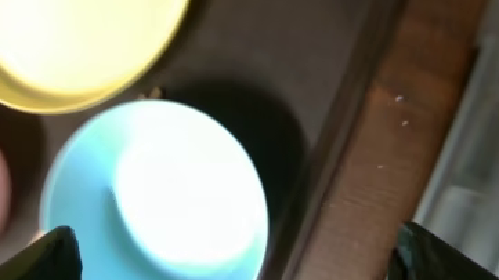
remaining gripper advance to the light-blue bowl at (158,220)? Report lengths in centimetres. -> 14.0
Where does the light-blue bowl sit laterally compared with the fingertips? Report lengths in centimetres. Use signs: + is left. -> 4.2
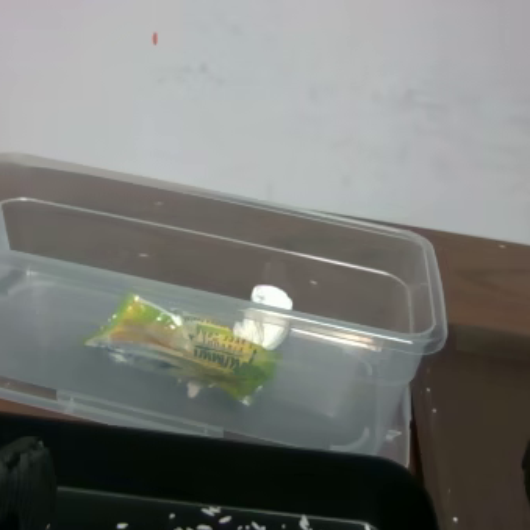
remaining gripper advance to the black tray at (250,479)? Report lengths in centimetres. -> 12.0
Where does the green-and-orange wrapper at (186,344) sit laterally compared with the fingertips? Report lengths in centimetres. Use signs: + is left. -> 5.4
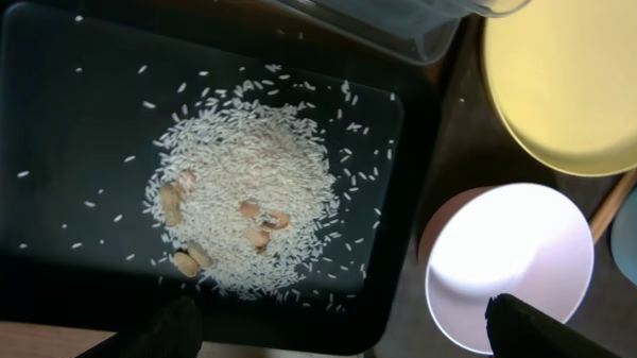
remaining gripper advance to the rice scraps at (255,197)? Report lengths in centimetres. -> 13.5
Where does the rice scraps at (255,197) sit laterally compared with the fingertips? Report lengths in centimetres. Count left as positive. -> 5.8
